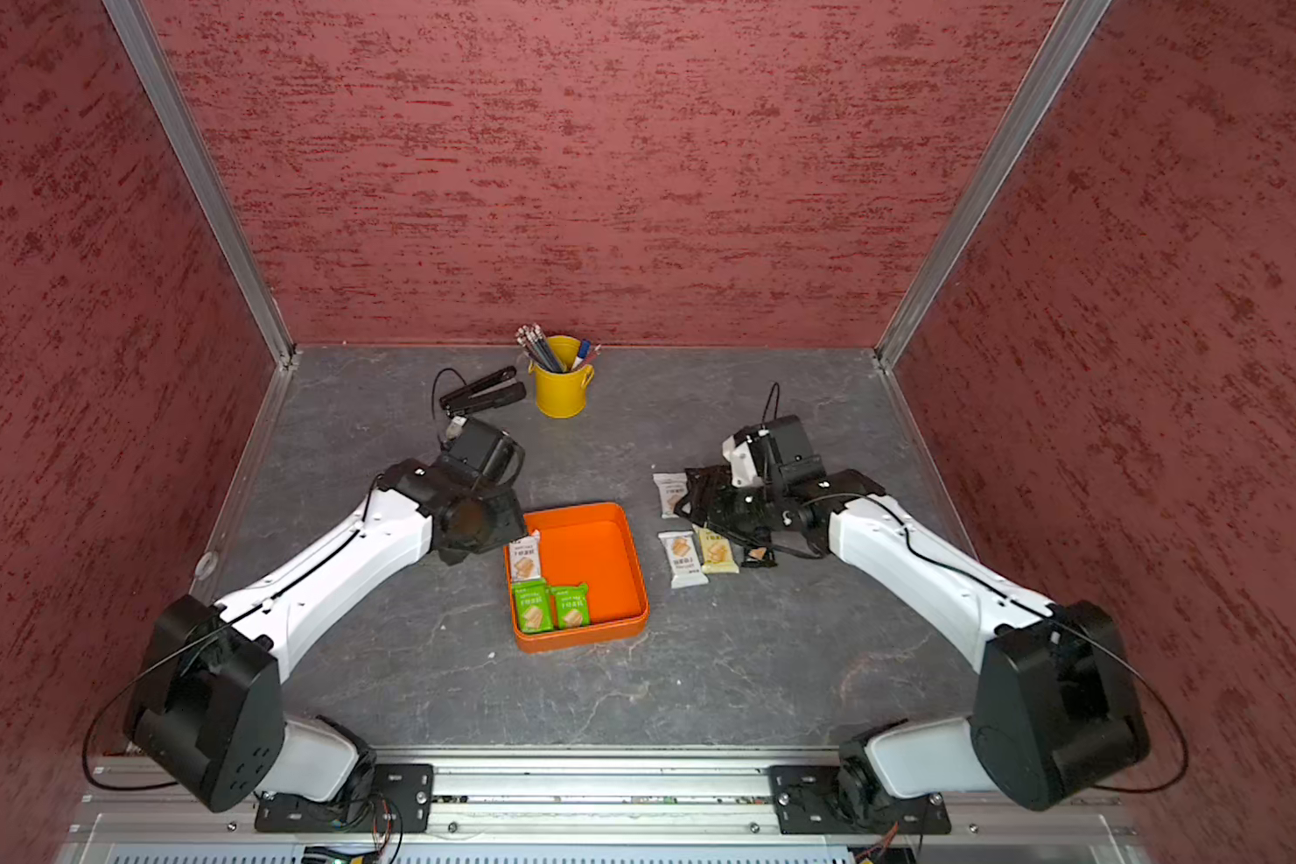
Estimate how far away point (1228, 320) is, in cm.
64.1
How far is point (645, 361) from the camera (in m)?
1.23
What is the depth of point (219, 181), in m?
0.99
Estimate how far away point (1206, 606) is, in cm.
66.2
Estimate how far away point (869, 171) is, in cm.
98.7
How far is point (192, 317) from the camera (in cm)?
96.9
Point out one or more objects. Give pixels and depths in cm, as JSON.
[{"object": "green cookie packet", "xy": [533, 596], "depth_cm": 88.3}, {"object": "white cookie packet front", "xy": [681, 554], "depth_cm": 94.6}, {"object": "green cookie packet", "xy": [572, 600], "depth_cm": 89.8}, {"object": "pens in cup", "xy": [530, 336], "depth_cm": 101.6}, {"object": "yellow pen cup", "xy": [559, 394], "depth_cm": 109.3}, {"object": "black stapler", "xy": [502, 386], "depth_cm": 114.9}]
